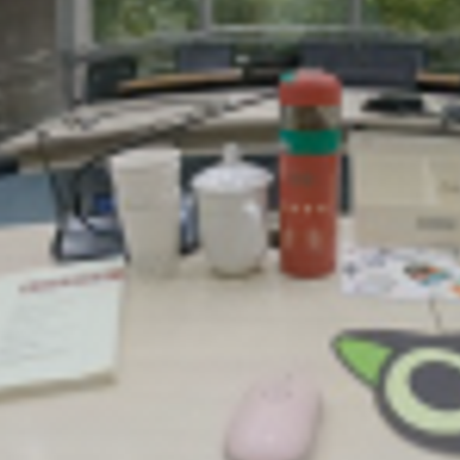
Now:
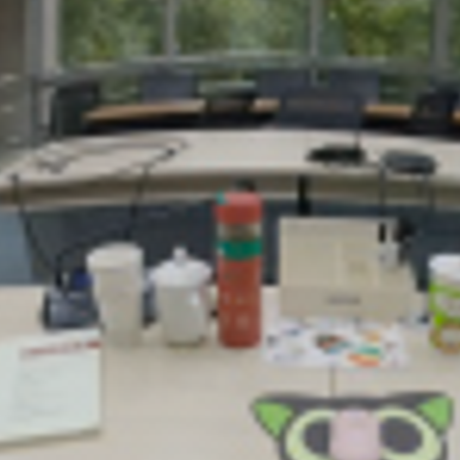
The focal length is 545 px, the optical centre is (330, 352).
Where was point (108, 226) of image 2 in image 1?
hidden
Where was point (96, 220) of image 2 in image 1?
hidden
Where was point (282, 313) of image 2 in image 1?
[359, 242]
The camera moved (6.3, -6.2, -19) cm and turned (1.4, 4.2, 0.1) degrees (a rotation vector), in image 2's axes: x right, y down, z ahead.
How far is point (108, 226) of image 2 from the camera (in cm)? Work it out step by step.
In image 1: hidden, so can't triangulate
Depth ≈ 199.0 cm
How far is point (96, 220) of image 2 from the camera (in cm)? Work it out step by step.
In image 1: hidden, so can't triangulate
Depth ≈ 197.6 cm
